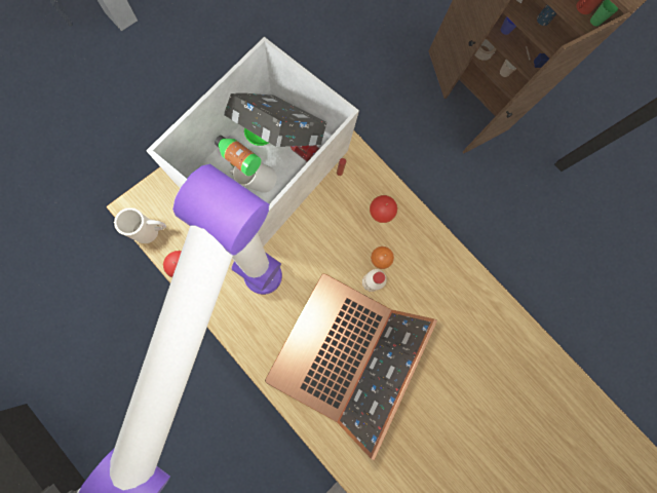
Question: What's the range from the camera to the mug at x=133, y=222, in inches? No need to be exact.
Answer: 41 in.

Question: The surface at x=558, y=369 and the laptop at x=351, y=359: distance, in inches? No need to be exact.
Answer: 23 in.

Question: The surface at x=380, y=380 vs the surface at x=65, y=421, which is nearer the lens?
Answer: The surface at x=380, y=380.

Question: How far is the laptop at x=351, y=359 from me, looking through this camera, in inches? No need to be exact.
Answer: 40 in.

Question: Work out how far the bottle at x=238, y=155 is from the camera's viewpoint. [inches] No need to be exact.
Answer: 37 in.

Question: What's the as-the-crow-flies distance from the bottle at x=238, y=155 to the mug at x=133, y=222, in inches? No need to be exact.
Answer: 14 in.

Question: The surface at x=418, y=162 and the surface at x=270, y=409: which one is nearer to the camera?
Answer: The surface at x=270, y=409.

